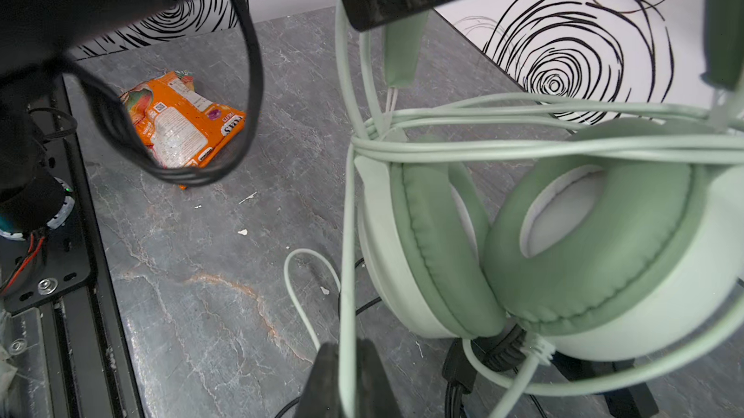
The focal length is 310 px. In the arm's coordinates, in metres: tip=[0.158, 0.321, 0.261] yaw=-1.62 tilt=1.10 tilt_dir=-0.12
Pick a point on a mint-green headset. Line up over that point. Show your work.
Mint-green headset: at (585, 239)
Where the gripper would land: (305, 400)
Offset right in the picture ≈ 0.097 m
Offset up in the picture ≈ 0.040 m
Picture right, in the arm's axes = (cos(yaw), sin(yaw)) = (cos(-1.62), sin(-1.62)) = (-0.049, -0.999)
Picture up, in the arm's axes = (-sin(yaw), cos(yaw)) = (0.999, -0.049)
Move = offset right * picture right + offset up * picture up = 0.097 * (-0.049, -0.999) + 0.040 * (0.999, -0.049) = (0.035, -0.099) m
New position = tip + move = (0.158, 0.321) + (0.035, -0.099) = (0.193, 0.222) m
Length of the move = sqrt(0.035^2 + (-0.099)^2) = 0.105 m
Lined up already (within 0.02 m)? 0.105 >= 0.02, so no
